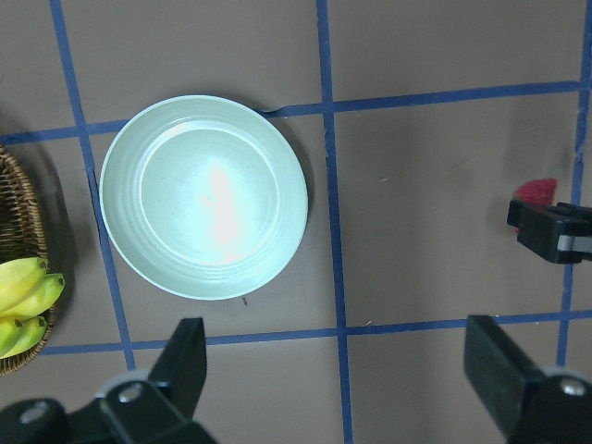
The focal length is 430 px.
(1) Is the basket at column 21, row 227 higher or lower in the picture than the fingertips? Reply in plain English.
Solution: In the picture, the basket at column 21, row 227 appears higher than the fingertips.
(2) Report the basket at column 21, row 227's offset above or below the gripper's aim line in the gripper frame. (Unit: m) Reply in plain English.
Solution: For the arm to point straight at the basket at column 21, row 227, its up/down shift in gripper coordinates is 0.024 metres down.
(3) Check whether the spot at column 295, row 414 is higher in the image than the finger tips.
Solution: No.
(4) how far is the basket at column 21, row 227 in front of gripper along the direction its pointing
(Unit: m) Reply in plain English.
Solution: To be level with the basket at column 21, row 227, the gripper must still advance 0.266 metres.
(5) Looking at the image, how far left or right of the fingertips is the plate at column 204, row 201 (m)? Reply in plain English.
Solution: The off-center distance of the plate at column 204, row 201 from the gripper centerline is 0.115 metres left.
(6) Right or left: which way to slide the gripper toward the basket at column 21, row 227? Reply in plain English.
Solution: Aligning the TCP with the basket at column 21, row 227 requires a shift to the left.
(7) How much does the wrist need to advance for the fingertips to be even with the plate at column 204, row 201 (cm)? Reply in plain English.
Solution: In the gripper's forward direction, the gap from the tips to the plate at column 204, row 201 measures 27.1 centimetres.
